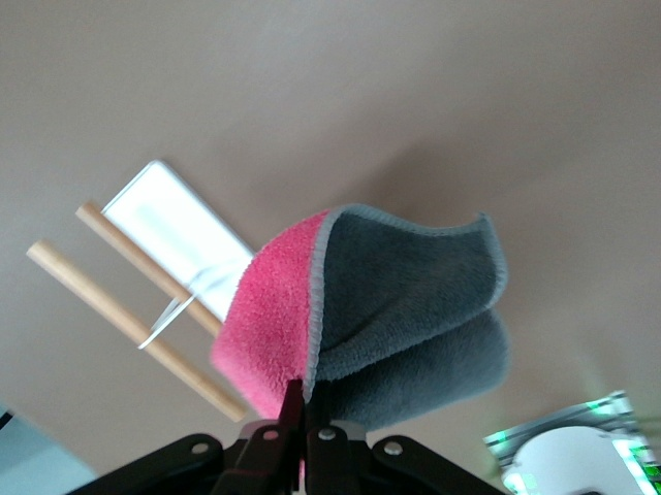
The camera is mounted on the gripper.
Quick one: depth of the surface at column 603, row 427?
approximately 55.0 cm
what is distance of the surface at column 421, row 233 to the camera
approximately 27.8 cm
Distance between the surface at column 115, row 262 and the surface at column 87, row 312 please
approximately 9.6 cm
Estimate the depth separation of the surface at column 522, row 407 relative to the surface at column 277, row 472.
approximately 45.6 cm
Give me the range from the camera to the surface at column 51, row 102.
approximately 39.5 cm
